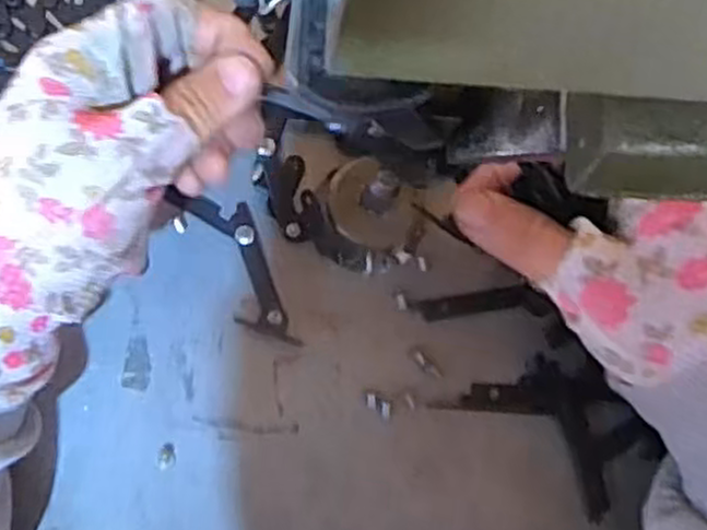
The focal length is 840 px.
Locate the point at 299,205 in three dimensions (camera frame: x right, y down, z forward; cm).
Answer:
(-2.3, -2.5, 35.4)

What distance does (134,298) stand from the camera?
34.2 cm

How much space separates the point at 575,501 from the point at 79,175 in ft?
0.765

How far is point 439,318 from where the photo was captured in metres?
0.355

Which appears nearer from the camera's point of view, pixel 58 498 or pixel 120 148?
pixel 120 148

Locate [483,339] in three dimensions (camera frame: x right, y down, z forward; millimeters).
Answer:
(53, 30, 358)

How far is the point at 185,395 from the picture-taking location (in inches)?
13.35

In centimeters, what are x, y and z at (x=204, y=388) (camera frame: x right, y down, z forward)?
(-6.1, 5.0, 34.1)

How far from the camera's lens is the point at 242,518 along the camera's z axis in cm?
33.4

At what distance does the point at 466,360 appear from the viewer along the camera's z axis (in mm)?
356

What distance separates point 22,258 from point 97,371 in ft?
0.335

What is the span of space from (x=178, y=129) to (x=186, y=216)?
3.80 inches

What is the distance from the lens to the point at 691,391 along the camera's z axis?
0.875ft

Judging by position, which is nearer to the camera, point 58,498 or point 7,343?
point 7,343

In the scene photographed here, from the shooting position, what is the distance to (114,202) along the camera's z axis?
24.7cm

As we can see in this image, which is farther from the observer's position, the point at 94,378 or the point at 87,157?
the point at 94,378

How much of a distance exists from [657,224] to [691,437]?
6.7 centimetres

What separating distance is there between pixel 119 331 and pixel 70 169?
0.113m

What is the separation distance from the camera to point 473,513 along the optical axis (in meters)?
0.346

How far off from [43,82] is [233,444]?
16.3 centimetres

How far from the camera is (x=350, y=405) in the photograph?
34.6cm
